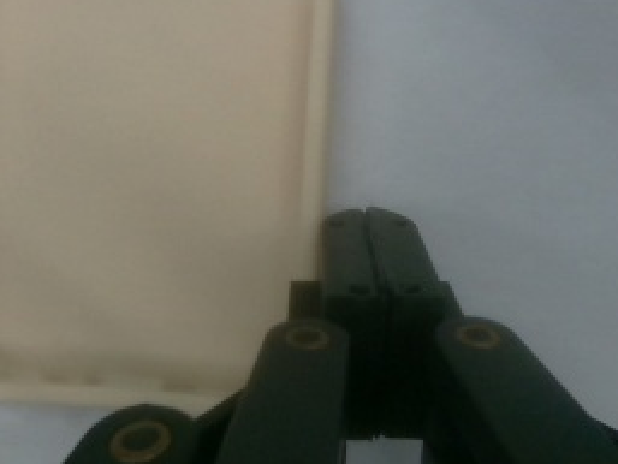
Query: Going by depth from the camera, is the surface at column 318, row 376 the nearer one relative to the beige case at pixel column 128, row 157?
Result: Yep.
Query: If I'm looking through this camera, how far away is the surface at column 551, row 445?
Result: 5.2 centimeters.
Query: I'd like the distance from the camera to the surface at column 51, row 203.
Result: 12.3 centimeters.
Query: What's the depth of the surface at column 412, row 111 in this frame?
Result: 12.0 centimeters.
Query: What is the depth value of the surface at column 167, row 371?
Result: 12.3 centimeters.
